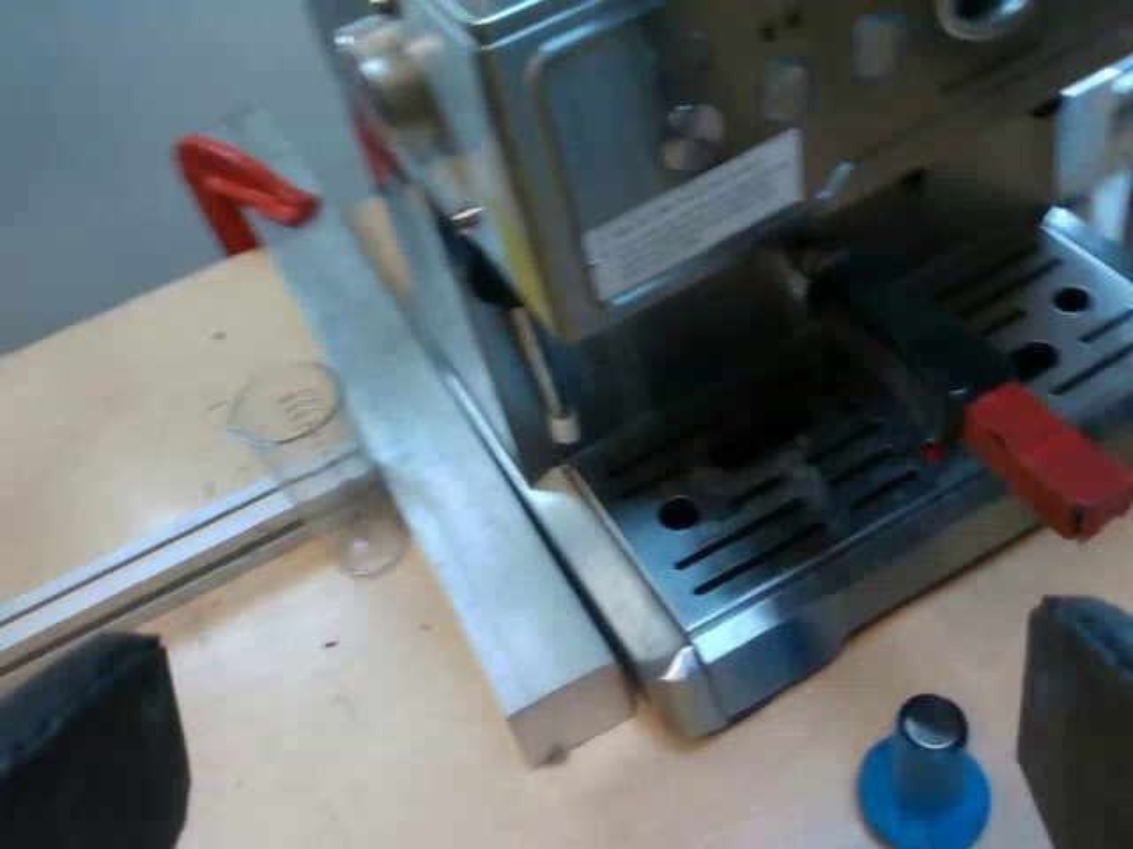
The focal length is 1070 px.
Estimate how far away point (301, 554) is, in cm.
58.0
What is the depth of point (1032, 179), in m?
0.541
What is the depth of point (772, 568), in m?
0.453
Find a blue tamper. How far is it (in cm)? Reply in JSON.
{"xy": [924, 779], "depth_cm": 39.0}
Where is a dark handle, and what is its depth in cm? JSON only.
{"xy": [894, 328], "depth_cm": 33.4}
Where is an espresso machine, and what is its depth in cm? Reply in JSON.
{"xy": [673, 160], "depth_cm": 28.8}
